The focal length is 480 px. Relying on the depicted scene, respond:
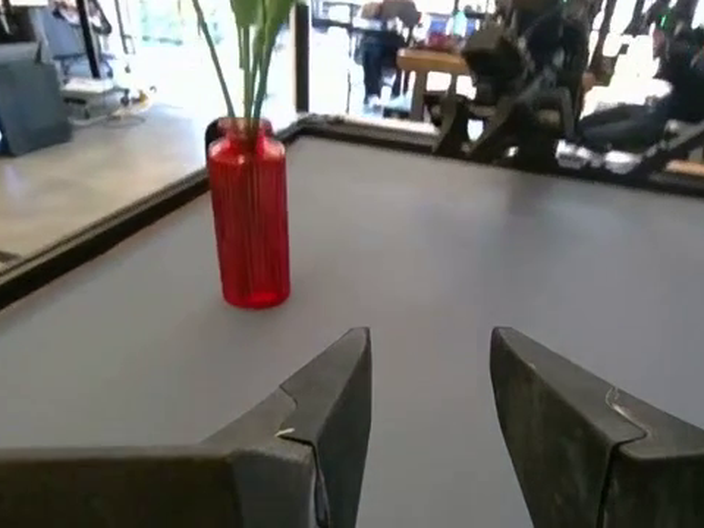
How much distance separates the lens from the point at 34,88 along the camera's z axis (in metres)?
2.989

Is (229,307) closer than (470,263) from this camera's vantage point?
Yes

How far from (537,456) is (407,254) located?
14.60 inches

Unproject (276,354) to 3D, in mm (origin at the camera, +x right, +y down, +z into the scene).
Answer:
(-49, 60, 318)

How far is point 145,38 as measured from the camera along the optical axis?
14.921 ft

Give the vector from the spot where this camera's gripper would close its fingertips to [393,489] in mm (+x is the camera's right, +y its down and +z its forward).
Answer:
(2, 92, 125)

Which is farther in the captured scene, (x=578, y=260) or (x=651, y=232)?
(x=651, y=232)

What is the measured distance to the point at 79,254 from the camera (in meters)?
0.407

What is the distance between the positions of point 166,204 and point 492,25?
0.387 m

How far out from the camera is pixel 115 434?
25.8cm

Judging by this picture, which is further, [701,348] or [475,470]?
[701,348]

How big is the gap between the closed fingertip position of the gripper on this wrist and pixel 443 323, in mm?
251

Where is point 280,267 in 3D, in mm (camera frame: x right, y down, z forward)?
(-53, 3, 362)

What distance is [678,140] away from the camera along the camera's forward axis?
23.72 inches

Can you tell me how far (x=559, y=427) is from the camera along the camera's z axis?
0.069 m

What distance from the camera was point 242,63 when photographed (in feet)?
0.995

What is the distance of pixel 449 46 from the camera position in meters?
1.951

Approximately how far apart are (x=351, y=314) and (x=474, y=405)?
0.383 ft

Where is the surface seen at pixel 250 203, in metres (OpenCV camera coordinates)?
(-0.068, -0.041, 0.326)

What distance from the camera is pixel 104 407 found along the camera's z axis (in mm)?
274

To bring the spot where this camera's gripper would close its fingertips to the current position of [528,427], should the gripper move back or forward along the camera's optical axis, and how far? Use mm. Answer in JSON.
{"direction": "back", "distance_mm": 27}

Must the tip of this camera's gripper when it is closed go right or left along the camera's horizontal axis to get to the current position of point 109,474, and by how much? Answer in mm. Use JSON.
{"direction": "left", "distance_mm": 37}

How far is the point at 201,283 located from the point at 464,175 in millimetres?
399

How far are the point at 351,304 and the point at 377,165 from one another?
340 millimetres

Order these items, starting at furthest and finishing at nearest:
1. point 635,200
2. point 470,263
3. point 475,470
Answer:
point 635,200
point 470,263
point 475,470

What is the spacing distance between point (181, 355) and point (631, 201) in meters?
0.569

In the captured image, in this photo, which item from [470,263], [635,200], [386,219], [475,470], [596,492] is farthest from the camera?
[635,200]
